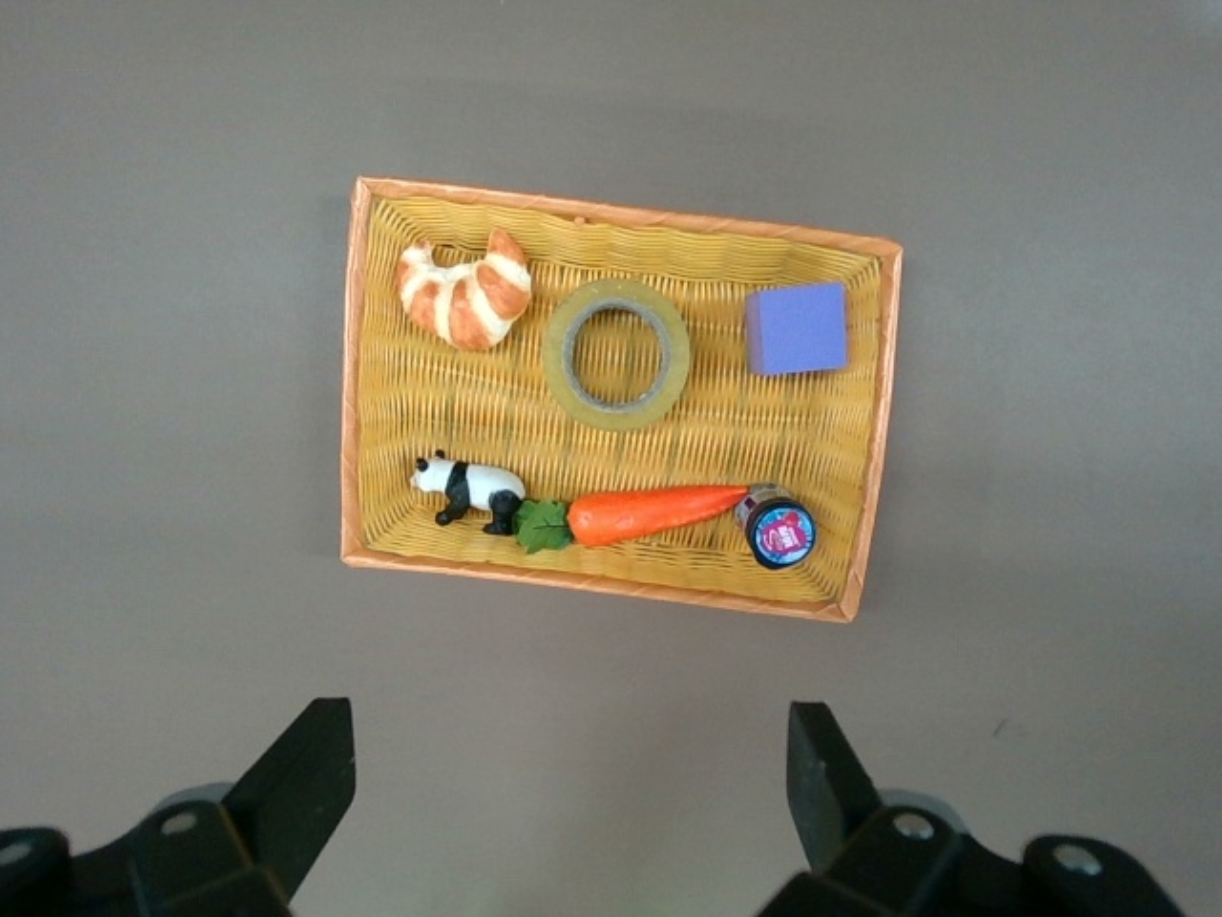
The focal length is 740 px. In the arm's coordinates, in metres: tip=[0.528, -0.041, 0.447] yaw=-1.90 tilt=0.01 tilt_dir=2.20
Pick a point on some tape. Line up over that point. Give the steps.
Tape: pixel (596, 297)
Going straight down, the gripper lands at: (609, 487)
Gap right in the image ≈ -0.006 m
Gap up in the image ≈ 0.148 m
Image right, in the arm's axes = (cos(yaw), sin(yaw)) = (cos(-1.90), sin(-1.90)) = (-0.323, -0.946)
Image up, in the arm's axes = (-sin(yaw), cos(yaw)) = (0.946, -0.323)
Move = gap right * image right + gap up * image up = -0.006 * (-0.323, -0.946) + 0.148 * (0.946, -0.323) = (0.142, -0.042) m
Target = tip + move = (0.528, -0.041) + (0.142, -0.042) = (0.670, -0.083) m
Length of the move = sqrt(0.142^2 + (-0.042)^2) = 0.148 m
Lined up before the move (within 0.02 m)? 0.148 >= 0.02, so no
